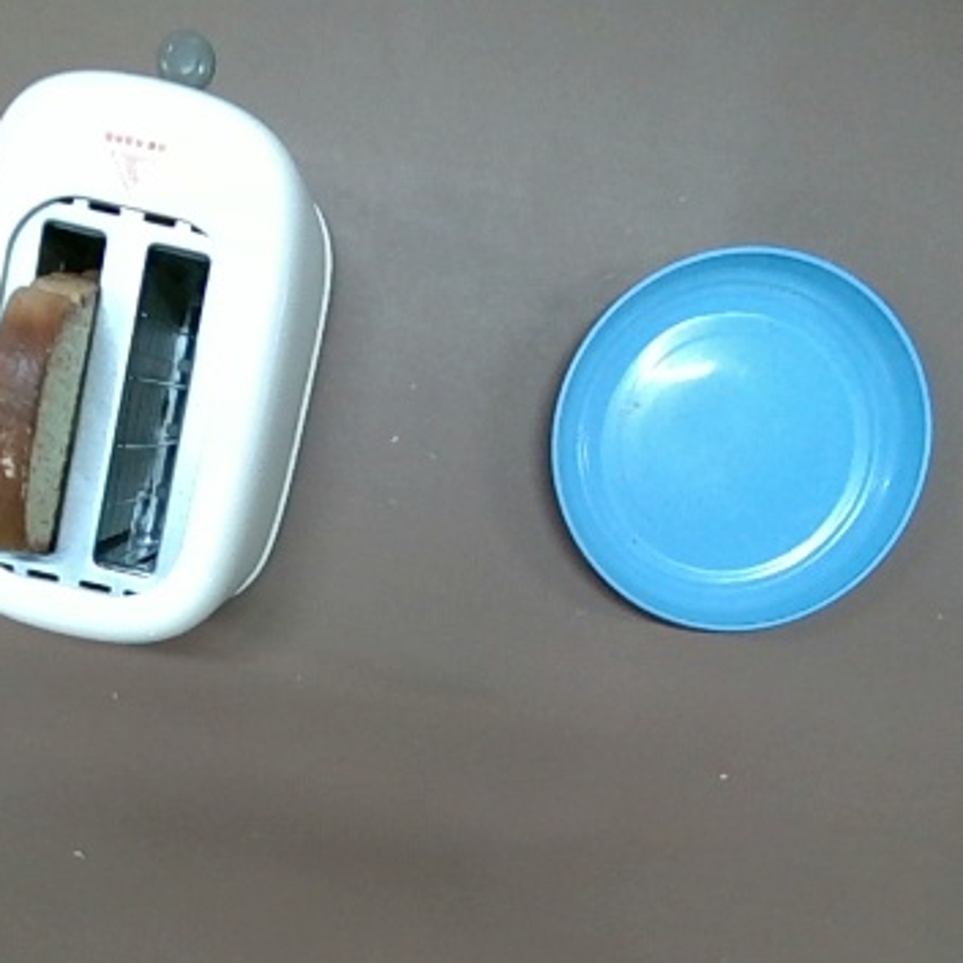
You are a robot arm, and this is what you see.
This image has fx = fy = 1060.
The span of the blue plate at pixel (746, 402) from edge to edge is 19.7 cm.
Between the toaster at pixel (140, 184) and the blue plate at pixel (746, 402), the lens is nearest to the toaster.
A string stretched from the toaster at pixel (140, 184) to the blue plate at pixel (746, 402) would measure 33.2 cm.
